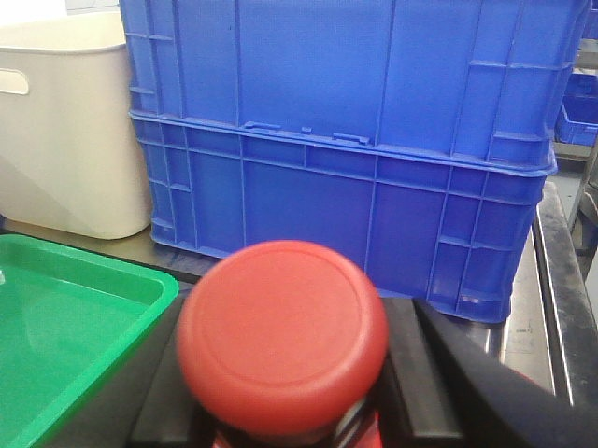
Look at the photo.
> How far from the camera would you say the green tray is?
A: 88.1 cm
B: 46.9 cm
B: 46.9 cm
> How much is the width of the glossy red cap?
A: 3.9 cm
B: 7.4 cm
A: 3.9 cm
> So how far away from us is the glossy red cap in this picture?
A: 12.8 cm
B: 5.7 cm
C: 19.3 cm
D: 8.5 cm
D: 8.5 cm
